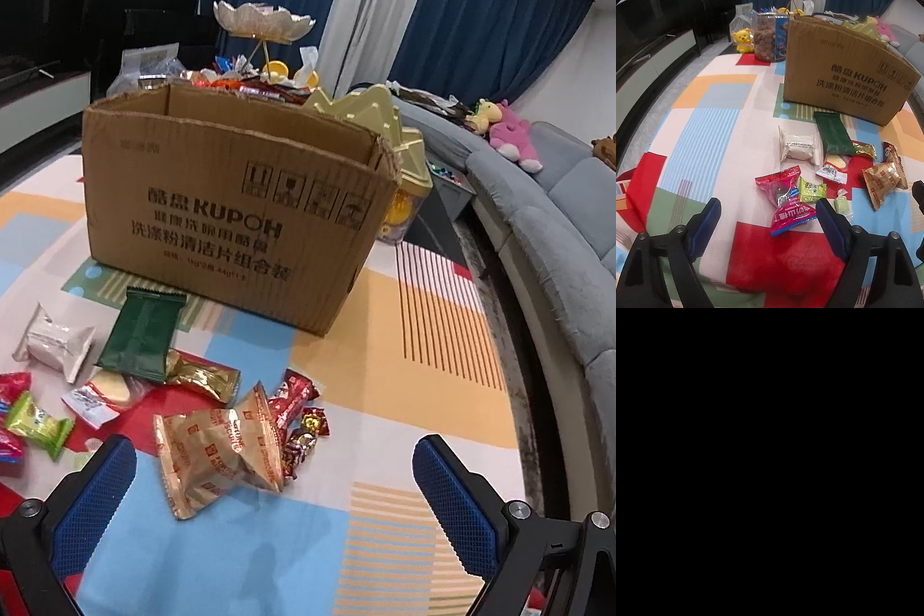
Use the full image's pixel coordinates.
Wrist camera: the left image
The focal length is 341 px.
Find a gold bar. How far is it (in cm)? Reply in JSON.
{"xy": [204, 378], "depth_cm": 23.7}
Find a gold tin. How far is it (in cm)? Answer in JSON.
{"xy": [402, 138], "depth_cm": 35.6}
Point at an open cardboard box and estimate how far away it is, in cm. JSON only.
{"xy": [237, 215], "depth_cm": 22.5}
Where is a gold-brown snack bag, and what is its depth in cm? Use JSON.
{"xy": [220, 452], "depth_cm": 17.7}
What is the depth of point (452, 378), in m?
0.31
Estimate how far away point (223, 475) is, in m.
0.18
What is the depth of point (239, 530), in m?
0.18
